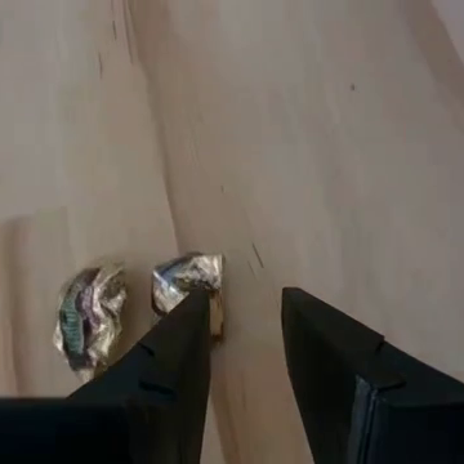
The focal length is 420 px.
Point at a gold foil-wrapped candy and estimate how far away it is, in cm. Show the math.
Position in the image: (94, 294)
Edge pixels: (79, 376), (98, 267)
Size in the image = √((98 − 79)² + (376 − 267)²) = 111 px
True size ≈ 4.2 cm
Depth = focal length × true size / size in the image = 420 × 4.2 / 111 = 15.9 cm
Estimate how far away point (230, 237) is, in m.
0.17
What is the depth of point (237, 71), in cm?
19.8
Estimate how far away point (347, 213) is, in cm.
17.0
